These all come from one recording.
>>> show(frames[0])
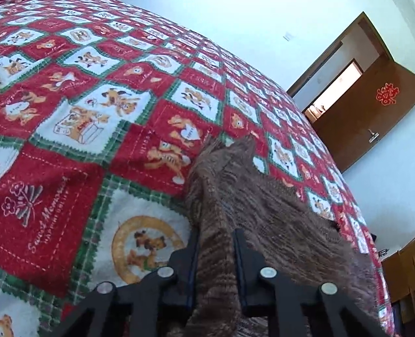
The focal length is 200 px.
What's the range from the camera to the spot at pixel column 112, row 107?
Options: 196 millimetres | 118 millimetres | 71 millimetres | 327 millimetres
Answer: 196 millimetres
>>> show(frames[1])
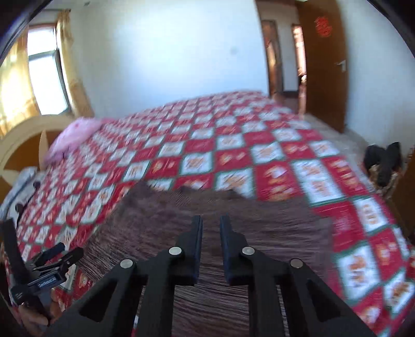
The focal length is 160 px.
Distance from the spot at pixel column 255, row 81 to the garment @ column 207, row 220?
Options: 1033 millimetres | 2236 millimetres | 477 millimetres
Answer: 2236 millimetres
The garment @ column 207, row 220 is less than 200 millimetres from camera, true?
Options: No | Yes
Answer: No
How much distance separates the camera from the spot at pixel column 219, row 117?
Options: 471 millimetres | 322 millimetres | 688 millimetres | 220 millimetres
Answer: 688 millimetres
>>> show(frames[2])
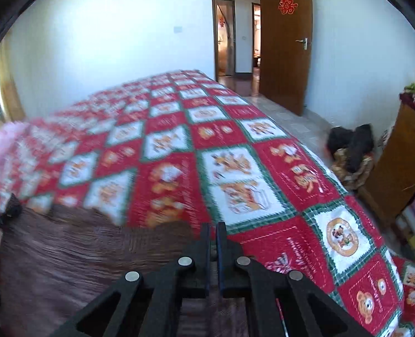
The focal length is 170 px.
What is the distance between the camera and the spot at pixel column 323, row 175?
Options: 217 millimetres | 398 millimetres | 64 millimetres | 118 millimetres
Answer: 217 millimetres
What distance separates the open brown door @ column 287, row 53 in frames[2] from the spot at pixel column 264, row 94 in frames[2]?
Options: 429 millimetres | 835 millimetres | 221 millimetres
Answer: 835 millimetres
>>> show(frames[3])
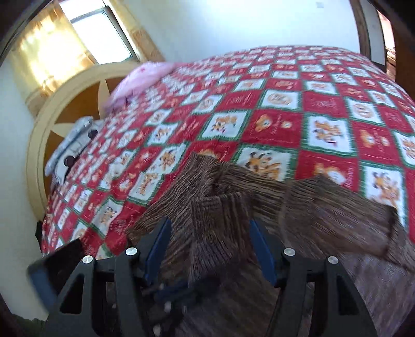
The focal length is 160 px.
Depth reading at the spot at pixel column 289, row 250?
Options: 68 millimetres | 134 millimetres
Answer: 68 millimetres
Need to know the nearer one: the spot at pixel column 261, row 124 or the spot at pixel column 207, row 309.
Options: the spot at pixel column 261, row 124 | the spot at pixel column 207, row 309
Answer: the spot at pixel column 207, row 309
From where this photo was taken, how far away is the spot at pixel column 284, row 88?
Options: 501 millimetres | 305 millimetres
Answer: 305 millimetres
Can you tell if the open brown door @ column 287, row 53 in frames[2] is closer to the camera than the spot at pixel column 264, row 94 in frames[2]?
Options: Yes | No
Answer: Yes
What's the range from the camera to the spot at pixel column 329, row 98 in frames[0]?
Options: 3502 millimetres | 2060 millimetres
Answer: 3502 millimetres
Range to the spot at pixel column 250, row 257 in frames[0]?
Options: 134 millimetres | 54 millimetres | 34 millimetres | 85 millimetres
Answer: 85 millimetres
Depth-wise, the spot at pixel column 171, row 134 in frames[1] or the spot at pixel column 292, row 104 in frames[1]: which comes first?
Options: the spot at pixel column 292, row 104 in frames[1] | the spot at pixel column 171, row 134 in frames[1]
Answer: the spot at pixel column 171, row 134 in frames[1]
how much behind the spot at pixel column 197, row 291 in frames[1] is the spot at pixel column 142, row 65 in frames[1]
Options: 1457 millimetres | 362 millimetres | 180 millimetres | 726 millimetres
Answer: 1457 millimetres
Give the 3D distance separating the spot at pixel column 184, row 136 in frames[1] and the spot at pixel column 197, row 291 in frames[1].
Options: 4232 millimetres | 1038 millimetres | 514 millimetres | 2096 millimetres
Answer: 514 millimetres
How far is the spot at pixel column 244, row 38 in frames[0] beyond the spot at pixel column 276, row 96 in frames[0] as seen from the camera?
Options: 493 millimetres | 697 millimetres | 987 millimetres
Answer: 987 millimetres
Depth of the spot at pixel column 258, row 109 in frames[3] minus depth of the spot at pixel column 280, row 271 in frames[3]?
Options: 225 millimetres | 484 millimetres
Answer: 225 millimetres
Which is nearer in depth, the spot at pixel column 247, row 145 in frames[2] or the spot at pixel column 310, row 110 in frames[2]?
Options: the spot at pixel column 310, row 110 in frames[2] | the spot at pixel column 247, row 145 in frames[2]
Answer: the spot at pixel column 247, row 145 in frames[2]
